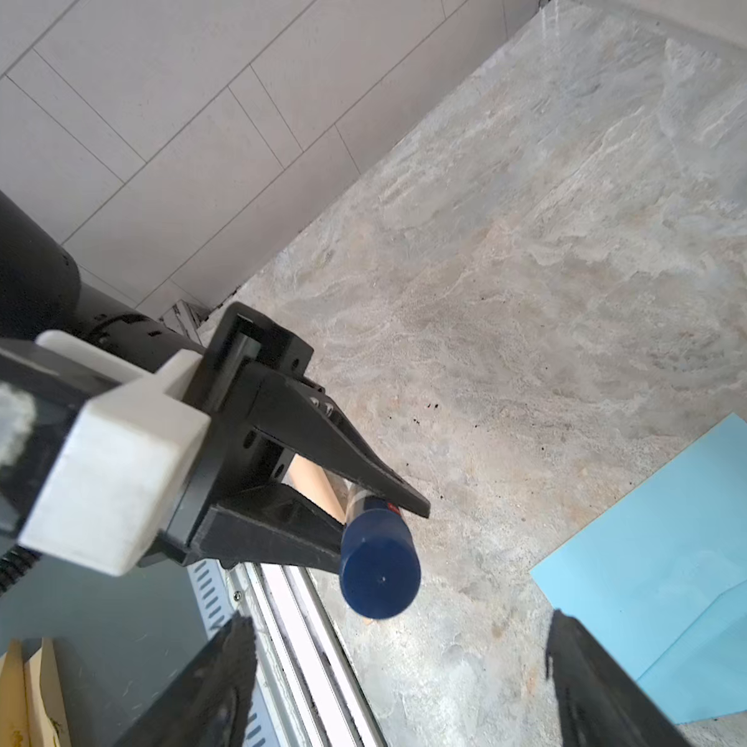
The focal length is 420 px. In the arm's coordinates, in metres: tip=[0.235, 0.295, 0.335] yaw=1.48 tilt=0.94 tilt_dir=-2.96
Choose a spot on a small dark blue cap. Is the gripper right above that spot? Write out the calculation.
Small dark blue cap: pixel (381, 566)
Going straight down, the gripper lands at: (520, 614)
Offset right in the picture ≈ -0.013 m
Offset up in the picture ≈ 0.017 m
Picture right, in the arm's axes = (cos(yaw), sin(yaw)) = (cos(1.48), sin(1.48)) = (0.091, 0.996)
Picture up, in the arm's axes = (-sin(yaw), cos(yaw)) = (-0.996, 0.091)
Move = offset right * picture right + offset up * picture up = -0.013 * (0.091, 0.996) + 0.017 * (-0.996, 0.091) = (-0.018, -0.011) m
Goal = tip + move = (0.235, 0.295) + (-0.018, -0.011) = (0.217, 0.284) m
Length of the move = sqrt((-0.018)^2 + (-0.011)^2) = 0.021 m
Lined up (within 0.02 m)? 0.021 >= 0.02, so no
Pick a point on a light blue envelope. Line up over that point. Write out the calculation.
Light blue envelope: pixel (713, 579)
Going straight down, the gripper lands at: (520, 614)
Offset right in the picture ≈ 0.153 m
Offset up in the picture ≈ 0.023 m
Picture right, in the arm's axes = (cos(yaw), sin(yaw)) = (cos(1.48), sin(1.48)) = (0.091, 0.996)
Picture up, in the arm's axes = (-sin(yaw), cos(yaw)) = (-0.996, 0.091)
Move = offset right * picture right + offset up * picture up = 0.153 * (0.091, 0.996) + 0.023 * (-0.996, 0.091) = (-0.009, 0.154) m
Goal = tip + move = (0.235, 0.295) + (-0.009, 0.154) = (0.226, 0.449) m
Length of the move = sqrt((-0.009)^2 + 0.154^2) = 0.154 m
Already lined up (within 0.02 m)? 0.154 >= 0.02, so no
